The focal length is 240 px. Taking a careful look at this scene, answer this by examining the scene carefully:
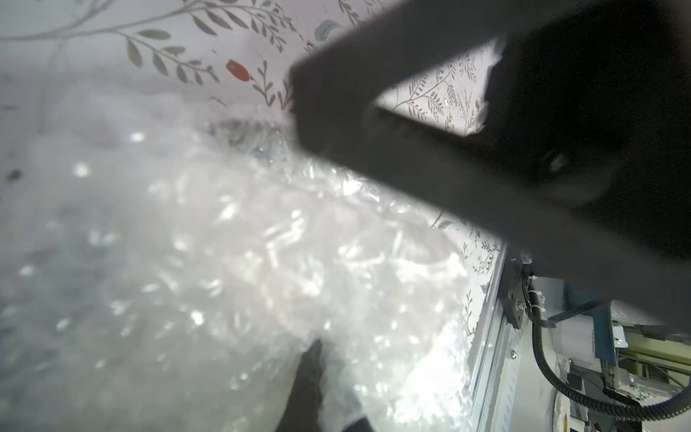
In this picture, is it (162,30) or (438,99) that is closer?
(162,30)

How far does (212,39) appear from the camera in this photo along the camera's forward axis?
0.093 meters

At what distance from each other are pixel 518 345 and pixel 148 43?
0.433 m

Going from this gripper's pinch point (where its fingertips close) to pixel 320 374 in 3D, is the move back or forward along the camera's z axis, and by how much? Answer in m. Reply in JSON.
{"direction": "back", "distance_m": 0.020}

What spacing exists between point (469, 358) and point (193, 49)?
0.937ft

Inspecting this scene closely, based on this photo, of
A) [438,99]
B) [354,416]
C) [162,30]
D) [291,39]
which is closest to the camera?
[354,416]

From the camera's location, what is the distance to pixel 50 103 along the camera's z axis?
68 millimetres

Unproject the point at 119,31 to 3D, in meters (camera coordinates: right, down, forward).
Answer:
(-0.067, -0.054, 0.075)

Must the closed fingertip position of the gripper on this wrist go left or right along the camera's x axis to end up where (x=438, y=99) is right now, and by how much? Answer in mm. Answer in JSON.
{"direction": "right", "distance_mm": 100}

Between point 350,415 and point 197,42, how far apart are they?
124 mm

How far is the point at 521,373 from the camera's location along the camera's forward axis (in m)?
0.309

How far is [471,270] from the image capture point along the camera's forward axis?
0.761 ft

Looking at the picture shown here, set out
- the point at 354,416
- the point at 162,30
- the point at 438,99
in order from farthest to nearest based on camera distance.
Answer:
1. the point at 438,99
2. the point at 162,30
3. the point at 354,416

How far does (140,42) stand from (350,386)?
4.79 inches

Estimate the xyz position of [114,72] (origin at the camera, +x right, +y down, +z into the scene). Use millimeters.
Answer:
(-70, -42, 76)

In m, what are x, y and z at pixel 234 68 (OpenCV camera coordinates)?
(-0.042, -0.056, 0.100)

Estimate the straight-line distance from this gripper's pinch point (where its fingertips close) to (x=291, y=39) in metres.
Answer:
0.133

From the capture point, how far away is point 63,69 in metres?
0.068

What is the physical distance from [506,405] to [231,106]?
38.4 cm

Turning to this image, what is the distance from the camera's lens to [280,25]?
4.43 inches

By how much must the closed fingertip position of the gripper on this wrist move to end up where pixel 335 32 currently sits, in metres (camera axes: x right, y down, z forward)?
(0.000, -0.144, 0.037)

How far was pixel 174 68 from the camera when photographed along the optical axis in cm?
8.6

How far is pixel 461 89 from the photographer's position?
10.44 inches

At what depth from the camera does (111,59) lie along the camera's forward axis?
0.075 metres

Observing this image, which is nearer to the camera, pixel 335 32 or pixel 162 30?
pixel 162 30

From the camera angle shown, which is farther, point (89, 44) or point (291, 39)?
point (291, 39)
